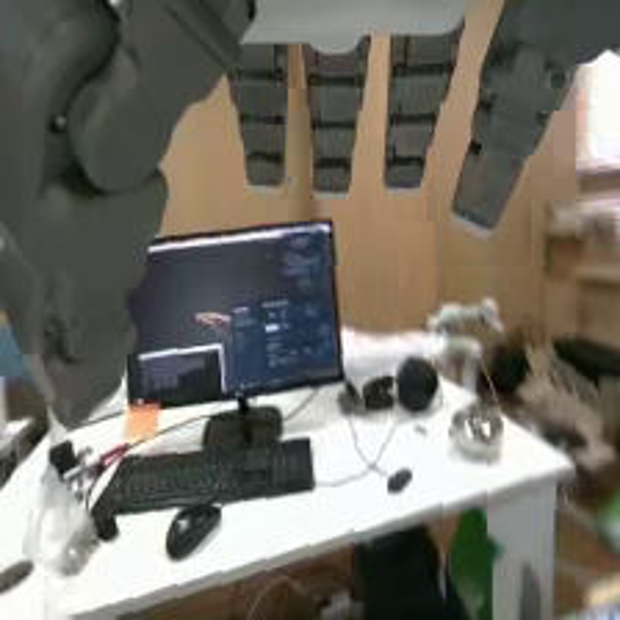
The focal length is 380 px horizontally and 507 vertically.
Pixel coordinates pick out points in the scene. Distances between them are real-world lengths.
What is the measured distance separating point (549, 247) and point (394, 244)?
1.608 meters

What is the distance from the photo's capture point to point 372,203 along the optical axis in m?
2.567

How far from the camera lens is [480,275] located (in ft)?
10.404

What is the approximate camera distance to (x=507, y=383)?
295.6cm

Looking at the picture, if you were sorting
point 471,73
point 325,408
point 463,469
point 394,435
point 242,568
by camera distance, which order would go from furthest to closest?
point 471,73, point 325,408, point 394,435, point 463,469, point 242,568

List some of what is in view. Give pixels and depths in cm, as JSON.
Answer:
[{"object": "monitor", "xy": [242, 311], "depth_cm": 97.7}, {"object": "desk", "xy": [413, 485], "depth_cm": 76.0}]

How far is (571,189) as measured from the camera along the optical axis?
10.609ft

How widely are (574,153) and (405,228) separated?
5.987 ft

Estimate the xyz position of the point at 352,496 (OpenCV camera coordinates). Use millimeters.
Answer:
(77, 280, 746)

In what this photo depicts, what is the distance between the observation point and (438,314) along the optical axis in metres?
2.776

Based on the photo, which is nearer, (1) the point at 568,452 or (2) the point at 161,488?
(2) the point at 161,488

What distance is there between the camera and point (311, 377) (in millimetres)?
995

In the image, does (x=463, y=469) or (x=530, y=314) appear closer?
(x=463, y=469)

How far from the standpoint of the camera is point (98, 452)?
985 millimetres

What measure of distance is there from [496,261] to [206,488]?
3.046 metres

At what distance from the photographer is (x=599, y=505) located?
1882mm

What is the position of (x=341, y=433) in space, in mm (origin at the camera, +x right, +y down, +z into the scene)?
(71, 239, 966)

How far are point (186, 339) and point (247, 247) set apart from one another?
0.234 meters
